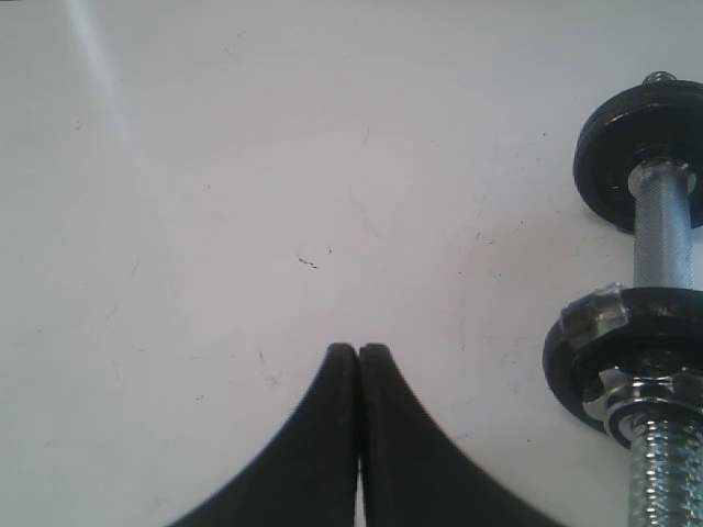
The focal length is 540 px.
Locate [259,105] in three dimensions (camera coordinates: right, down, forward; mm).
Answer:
(-76, -113, 459)

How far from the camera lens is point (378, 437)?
80 mm

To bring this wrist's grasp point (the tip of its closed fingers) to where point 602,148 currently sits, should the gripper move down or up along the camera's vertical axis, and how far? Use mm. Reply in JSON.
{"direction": "up", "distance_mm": 83}

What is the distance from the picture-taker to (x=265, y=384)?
0.842ft

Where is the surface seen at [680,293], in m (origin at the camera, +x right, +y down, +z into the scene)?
(0.116, 0.019, 0.192)

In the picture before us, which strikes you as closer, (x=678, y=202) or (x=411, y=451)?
(x=411, y=451)

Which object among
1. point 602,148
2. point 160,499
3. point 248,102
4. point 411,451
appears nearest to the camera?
point 411,451

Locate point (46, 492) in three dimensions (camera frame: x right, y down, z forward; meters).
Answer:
(-0.123, 0.103, 0.222)

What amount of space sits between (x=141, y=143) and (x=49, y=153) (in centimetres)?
6.5

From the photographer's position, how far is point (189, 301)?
295 millimetres

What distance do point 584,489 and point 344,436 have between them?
7.27 inches

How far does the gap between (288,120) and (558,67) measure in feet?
0.860

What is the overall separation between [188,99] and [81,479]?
32.9cm

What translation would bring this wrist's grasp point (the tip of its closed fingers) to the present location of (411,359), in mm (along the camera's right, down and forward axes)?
(29, 27, 146)

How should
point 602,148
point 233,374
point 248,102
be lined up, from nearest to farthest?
point 233,374 < point 602,148 < point 248,102

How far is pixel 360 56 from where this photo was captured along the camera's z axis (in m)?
0.535

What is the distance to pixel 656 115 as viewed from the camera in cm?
28.5

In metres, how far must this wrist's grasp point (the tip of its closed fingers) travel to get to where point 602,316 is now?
0.121

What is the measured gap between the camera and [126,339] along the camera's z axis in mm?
276

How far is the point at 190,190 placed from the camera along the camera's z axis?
0.368m

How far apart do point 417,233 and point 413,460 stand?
266mm

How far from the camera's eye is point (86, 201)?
1.185 feet

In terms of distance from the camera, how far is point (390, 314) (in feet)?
0.943

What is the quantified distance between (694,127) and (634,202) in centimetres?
5.4

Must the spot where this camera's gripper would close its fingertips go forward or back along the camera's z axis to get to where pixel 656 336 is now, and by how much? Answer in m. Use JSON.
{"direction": "forward", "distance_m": 0.073}

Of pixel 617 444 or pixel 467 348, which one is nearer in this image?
pixel 617 444

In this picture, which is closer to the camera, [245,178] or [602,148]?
[602,148]
